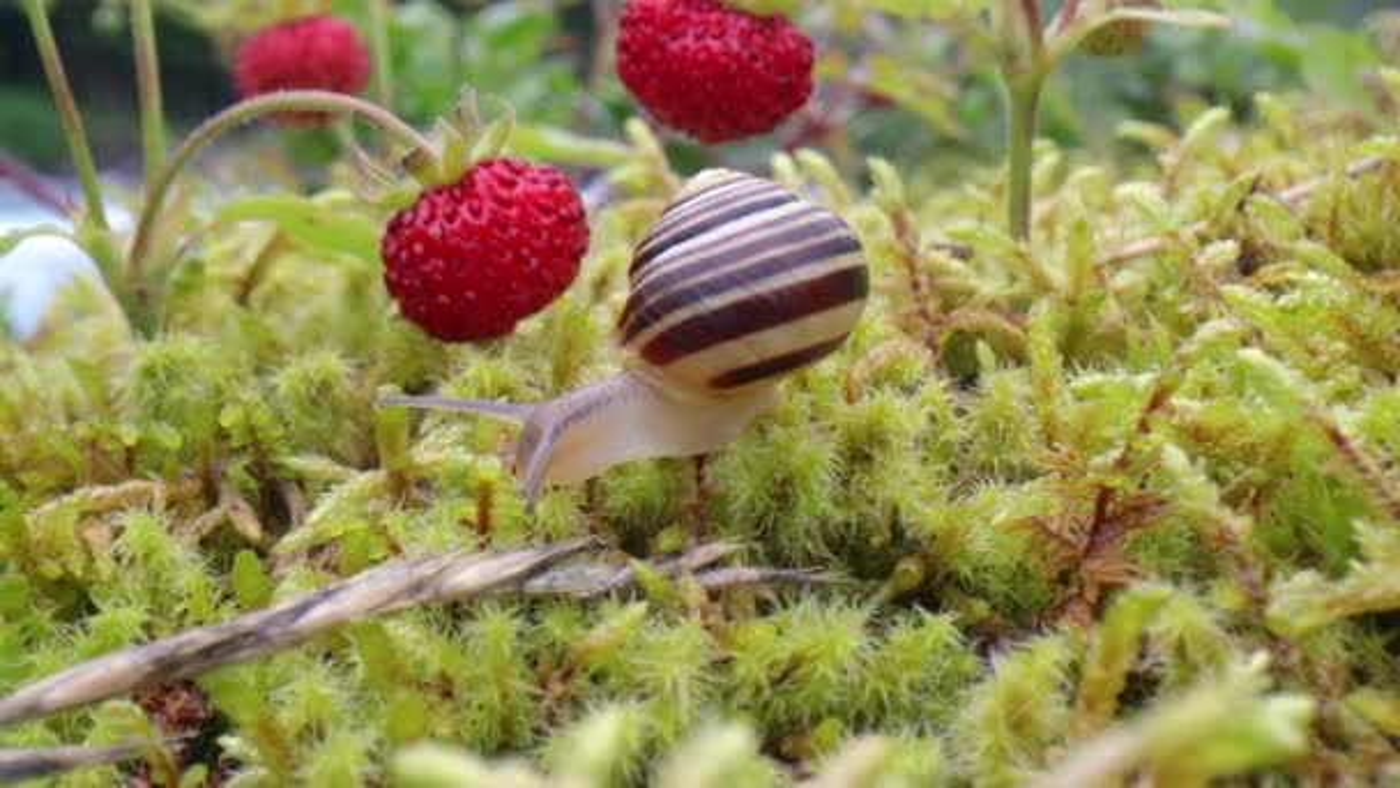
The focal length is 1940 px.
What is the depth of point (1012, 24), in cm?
14.8
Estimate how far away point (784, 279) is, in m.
0.123
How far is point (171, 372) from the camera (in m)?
0.148
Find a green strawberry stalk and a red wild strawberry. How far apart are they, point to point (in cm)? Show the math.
Green strawberry stalk: pixel (219, 127), depth ≈ 14.6 cm
Red wild strawberry: pixel (484, 249), depth ≈ 14.0 cm
Difference in the image plane ≈ 2.3 cm
Depth difference = 14.6 - 14.0 = 0.6 cm
Total distance = √(difference in the image plane² + depth difference²) = √(2.3² + 0.6²) = 2.4 cm
